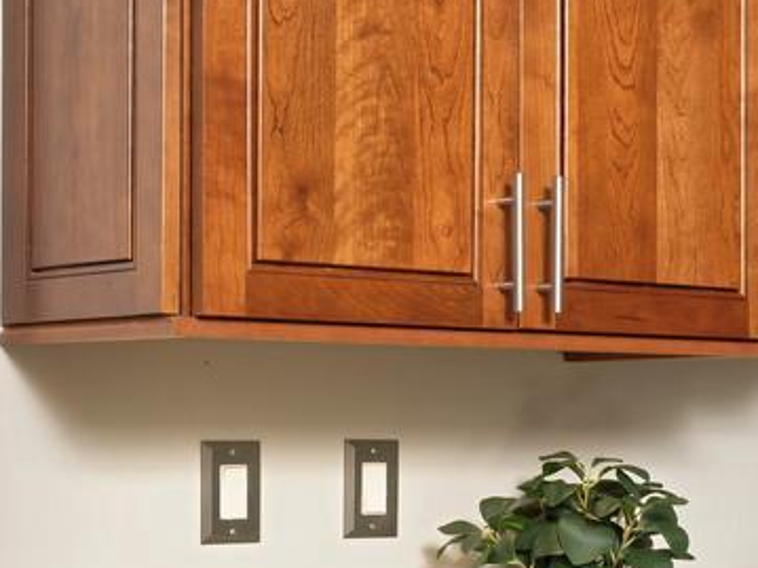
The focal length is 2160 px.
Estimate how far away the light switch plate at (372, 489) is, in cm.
288.0
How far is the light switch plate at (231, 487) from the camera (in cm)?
277.1
